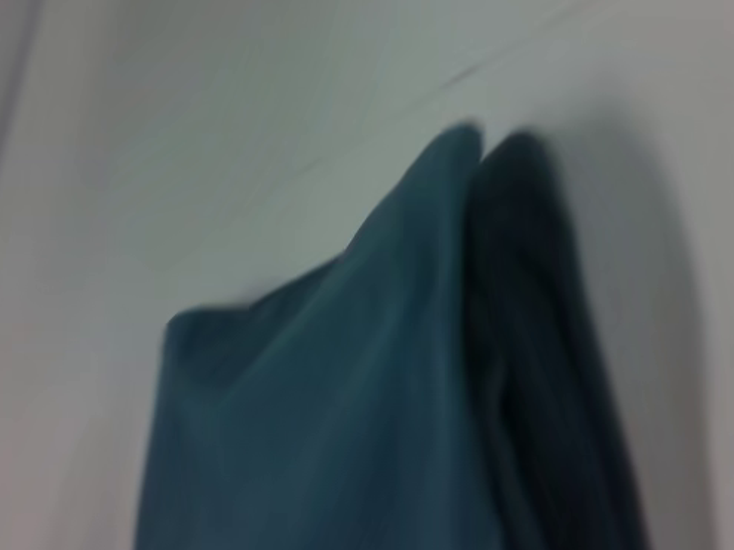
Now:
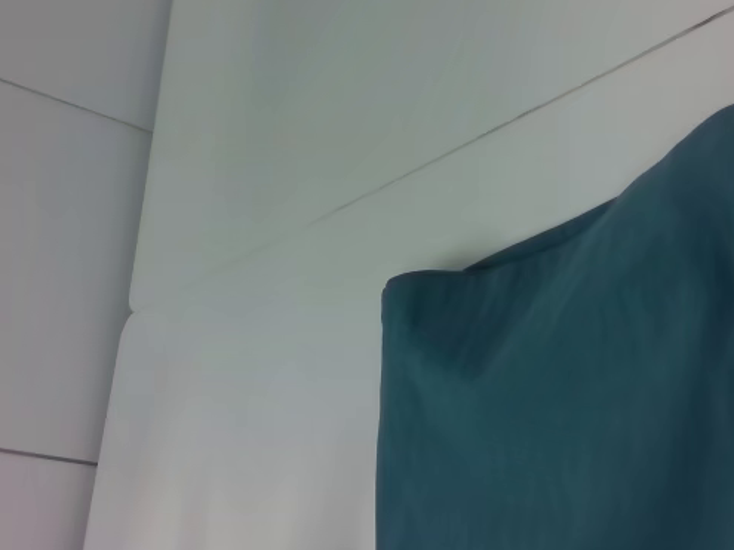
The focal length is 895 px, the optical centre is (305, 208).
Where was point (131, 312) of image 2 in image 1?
out of view
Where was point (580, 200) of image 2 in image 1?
[340, 227]
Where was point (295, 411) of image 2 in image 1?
[78, 466]
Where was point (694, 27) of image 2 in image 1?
[439, 68]
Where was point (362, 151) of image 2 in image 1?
[169, 204]
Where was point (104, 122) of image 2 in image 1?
out of view
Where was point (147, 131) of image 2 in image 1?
out of view
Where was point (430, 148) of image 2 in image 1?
[226, 195]
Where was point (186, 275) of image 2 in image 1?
out of view
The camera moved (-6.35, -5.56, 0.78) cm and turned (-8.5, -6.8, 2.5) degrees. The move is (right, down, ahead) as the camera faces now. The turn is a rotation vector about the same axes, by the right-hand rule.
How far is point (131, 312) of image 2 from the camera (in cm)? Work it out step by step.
Match in image 1: out of view, so can't triangulate
Estimated depth ≈ 98.4 cm
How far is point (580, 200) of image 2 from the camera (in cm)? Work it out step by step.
Match in image 1: (340, 227)
Lens distortion: small
Without the rotation = (340, 227) rotated by (8.5, 6.8, -2.5) degrees = (446, 89)
Shift in x = 446 - 580 = -134 px
Pixels from centre = 446 - 305 = 141 px
Depth = (focal length * move right - pixels from centre * move ahead) / shift = (895 * (-6.35) - 141 * 0.78) / (-134) = (-5683.25 - 109.98) / (-134) = -5793.23 / (-134) = 43.2 cm
